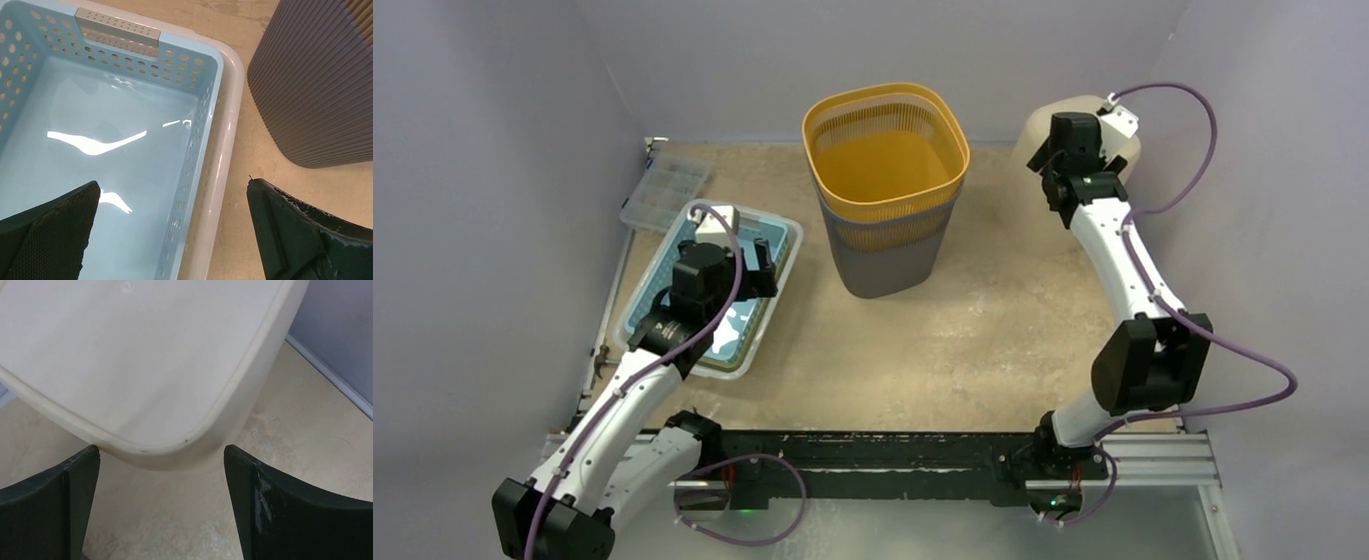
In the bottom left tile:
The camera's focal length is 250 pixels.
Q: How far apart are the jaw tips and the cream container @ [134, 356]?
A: 5.7 cm
